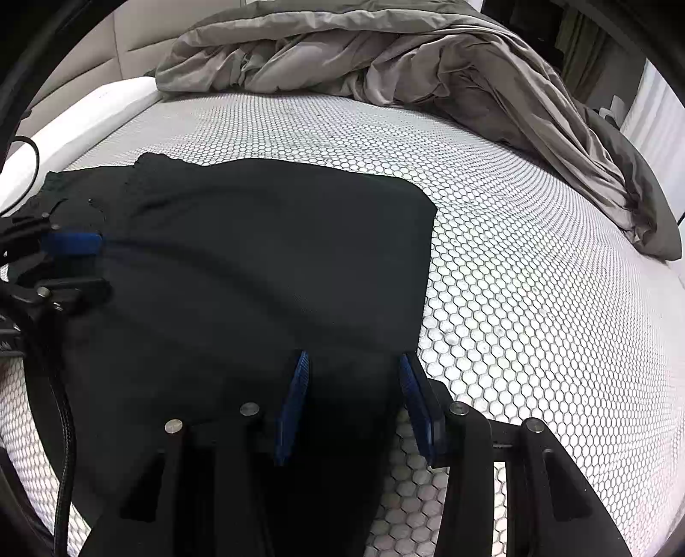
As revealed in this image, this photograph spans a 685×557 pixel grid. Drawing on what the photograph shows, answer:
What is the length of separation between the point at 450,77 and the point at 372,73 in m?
0.162

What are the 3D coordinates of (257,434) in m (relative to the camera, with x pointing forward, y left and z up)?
(0.068, 0.028, -0.043)

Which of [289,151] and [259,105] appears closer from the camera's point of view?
[289,151]

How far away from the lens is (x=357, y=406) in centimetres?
12.4

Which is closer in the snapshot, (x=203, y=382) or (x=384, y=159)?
(x=203, y=382)

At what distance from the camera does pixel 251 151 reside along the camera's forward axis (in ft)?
0.919

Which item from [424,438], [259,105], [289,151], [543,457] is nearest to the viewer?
[543,457]

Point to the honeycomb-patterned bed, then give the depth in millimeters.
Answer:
(534,278), 206 millimeters

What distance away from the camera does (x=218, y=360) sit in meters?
0.129

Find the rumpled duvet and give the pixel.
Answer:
[385, 56]

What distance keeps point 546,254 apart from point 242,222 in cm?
30.6

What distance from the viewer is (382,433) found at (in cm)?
11.8

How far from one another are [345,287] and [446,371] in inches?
3.29

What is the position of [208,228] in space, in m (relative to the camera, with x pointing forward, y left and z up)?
(0.176, 0.108, 0.048)

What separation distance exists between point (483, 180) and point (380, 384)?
0.307 metres

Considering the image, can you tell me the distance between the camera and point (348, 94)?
44.8 centimetres

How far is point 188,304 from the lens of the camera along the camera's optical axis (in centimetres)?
14.3

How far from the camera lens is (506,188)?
0.298 metres

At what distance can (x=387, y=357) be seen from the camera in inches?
5.54
